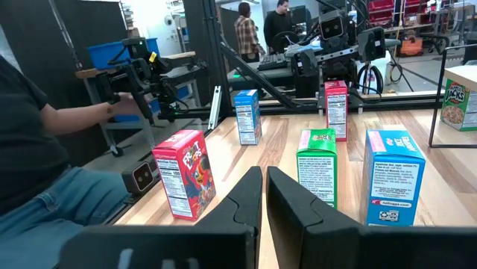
<question>Give an estimate of the overall length of the red box located at (181, 157).
1) 1.3 inches
2) 5.1 inches
3) 2.0 inches
4) 3.2 inches</question>
<answer>2</answer>
<question>6.2 inches of clearance, enough for the red box located at (181, 157)?
1) Yes
2) No</question>
<answer>1</answer>
<question>I need to know which is nearer the camera, the blue cereal box located at (249, 125) or the green box located at (317, 160).
1) the green box
2) the blue cereal box</question>
<answer>1</answer>
<question>Quick one: depth of the red box located at (181, 157)?
1) 3.5 inches
2) 1.8 inches
3) 13.0 inches
4) 6.7 inches</question>
<answer>3</answer>
